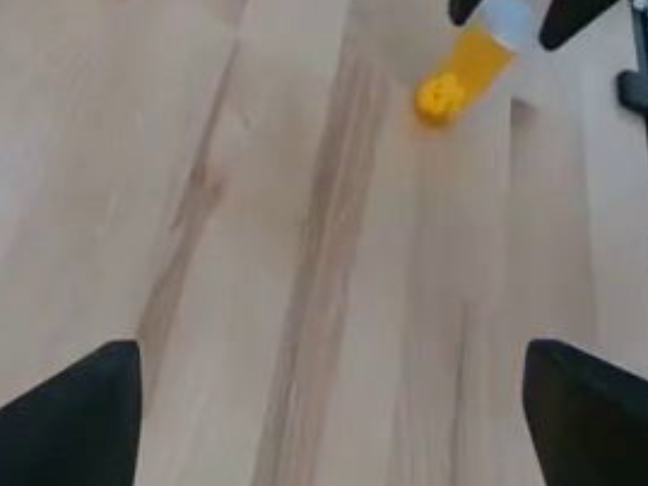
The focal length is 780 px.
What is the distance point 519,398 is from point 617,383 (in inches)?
8.74

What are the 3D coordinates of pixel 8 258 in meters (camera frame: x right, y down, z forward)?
(-0.098, 0.005, 0.235)

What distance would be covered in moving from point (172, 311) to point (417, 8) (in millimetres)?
226

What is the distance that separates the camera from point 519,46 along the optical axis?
0.32 m

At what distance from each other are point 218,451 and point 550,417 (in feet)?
0.51

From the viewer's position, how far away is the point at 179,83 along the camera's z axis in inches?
11.91

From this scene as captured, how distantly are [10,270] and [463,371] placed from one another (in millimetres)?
167

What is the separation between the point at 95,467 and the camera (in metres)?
0.08

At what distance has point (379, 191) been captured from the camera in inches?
12.76

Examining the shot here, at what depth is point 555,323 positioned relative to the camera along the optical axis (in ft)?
1.10

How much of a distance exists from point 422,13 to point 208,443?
0.26 m

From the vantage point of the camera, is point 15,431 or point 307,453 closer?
point 15,431

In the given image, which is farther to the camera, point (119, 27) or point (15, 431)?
point (119, 27)

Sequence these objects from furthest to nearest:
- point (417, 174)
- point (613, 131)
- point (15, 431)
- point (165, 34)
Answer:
point (613, 131) > point (417, 174) > point (165, 34) > point (15, 431)

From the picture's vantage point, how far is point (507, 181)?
1.201 ft

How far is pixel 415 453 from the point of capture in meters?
0.27

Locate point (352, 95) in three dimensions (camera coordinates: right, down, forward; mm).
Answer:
(12, -65, 345)

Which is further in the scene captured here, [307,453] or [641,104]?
[641,104]

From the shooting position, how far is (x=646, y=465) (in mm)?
80

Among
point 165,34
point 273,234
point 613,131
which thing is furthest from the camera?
point 613,131

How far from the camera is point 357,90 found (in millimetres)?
348

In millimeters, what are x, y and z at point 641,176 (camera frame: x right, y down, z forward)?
(164, -34, 418)

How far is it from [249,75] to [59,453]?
0.26m
